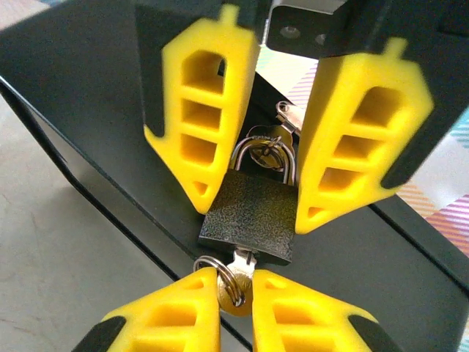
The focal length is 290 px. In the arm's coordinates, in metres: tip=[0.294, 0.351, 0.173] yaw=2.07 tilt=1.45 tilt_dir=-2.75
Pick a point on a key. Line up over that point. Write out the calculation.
Key: at (240, 282)
Where the gripper would land: (235, 285)
Offset right in the picture ≈ 0.001 m
Offset up in the picture ≈ 0.002 m
Picture right, in the arm's axes = (cos(yaw), sin(yaw)) = (cos(2.07), sin(2.07)) = (-0.479, 0.878)
Picture up, in the arm's axes = (-sin(yaw), cos(yaw)) = (-0.878, -0.479)
Move = offset right × picture right + offset up × picture up = 0.001 × (-0.479, 0.878) + 0.002 × (-0.878, -0.479) = (-0.002, 0.000) m
Goal = tip + move = (0.294, 0.351) + (-0.002, 0.000) = (0.292, 0.351) m
Length of the move = √((-0.002)² + 0.000²) = 0.002 m
Lined up before the move (within 0.02 m)? 0.002 < 0.02, so yes
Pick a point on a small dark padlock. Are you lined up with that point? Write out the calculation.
Small dark padlock: at (253, 213)
Where the gripper would land: (235, 285)
Offset right in the picture ≈ -0.005 m (measured parallel to the ground, though from here the point appears right of the landing spot)
Offset up in the picture ≈ 0.019 m
Picture right, in the arm's axes = (cos(yaw), sin(yaw)) = (cos(2.07), sin(2.07)) = (-0.479, 0.878)
Picture up, in the arm's axes = (-sin(yaw), cos(yaw)) = (-0.878, -0.479)
Move = offset right × picture right + offset up × picture up = -0.005 × (-0.479, 0.878) + 0.019 × (-0.878, -0.479) = (-0.014, -0.013) m
Goal = tip + move = (0.294, 0.351) + (-0.014, -0.013) = (0.280, 0.338) m
Length of the move = √((-0.014)² + (-0.013)²) = 0.019 m
Lined up (within 0.02 m)? 0.019 < 0.02, so yes
